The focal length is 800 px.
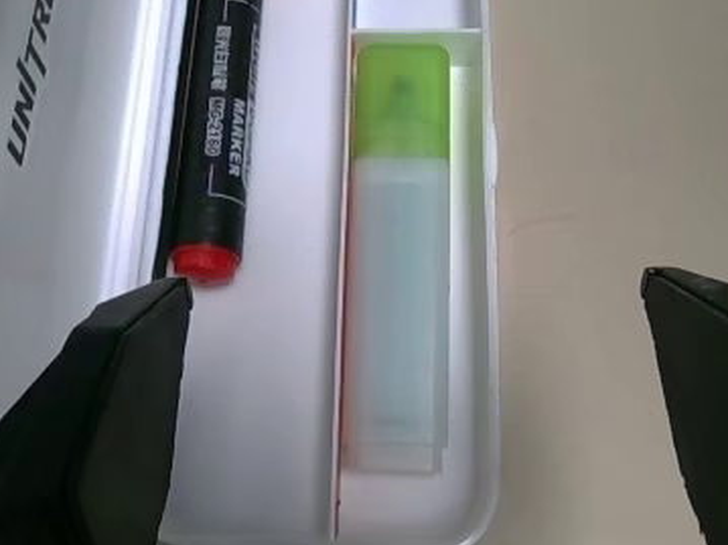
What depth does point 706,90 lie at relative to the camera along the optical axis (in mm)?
224

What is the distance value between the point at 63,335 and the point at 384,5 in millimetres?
131

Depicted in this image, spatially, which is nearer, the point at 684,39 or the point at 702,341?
the point at 702,341

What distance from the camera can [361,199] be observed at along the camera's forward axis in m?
0.200

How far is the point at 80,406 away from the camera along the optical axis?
0.086 m

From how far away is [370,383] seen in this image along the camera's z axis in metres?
0.191

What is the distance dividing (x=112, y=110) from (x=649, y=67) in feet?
0.484

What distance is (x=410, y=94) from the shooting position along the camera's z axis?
0.686 feet

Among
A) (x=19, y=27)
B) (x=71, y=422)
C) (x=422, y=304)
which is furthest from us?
(x=422, y=304)

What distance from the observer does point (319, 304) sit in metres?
0.200

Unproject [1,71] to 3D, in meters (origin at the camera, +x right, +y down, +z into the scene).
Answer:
(-0.068, -0.038, 0.150)

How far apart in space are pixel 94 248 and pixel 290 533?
0.264 ft

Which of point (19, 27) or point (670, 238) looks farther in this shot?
point (670, 238)

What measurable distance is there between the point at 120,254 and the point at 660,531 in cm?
14.3

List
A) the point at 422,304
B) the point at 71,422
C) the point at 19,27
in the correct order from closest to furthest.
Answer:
the point at 71,422 → the point at 19,27 → the point at 422,304

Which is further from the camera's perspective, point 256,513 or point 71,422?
point 256,513

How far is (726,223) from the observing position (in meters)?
0.210

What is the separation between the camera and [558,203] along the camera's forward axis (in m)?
0.214

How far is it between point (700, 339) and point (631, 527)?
0.322 feet

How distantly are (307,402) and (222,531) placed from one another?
35 mm

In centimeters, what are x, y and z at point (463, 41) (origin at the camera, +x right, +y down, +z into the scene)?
(2.7, -6.3, 21.6)

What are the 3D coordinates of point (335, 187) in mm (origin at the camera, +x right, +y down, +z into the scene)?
(-7, -23, 211)

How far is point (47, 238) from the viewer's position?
168 millimetres
